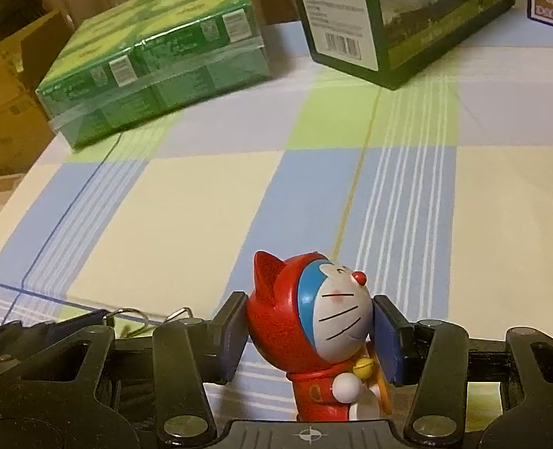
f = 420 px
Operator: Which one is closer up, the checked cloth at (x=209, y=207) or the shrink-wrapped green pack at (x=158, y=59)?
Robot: the checked cloth
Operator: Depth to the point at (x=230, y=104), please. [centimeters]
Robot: Close to 44.5 cm.
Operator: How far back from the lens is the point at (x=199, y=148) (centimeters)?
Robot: The depth is 40.7 cm.
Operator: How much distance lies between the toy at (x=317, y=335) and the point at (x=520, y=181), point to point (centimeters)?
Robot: ~23.4 cm
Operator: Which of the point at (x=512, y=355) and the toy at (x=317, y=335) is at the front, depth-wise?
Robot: The point at (x=512, y=355).
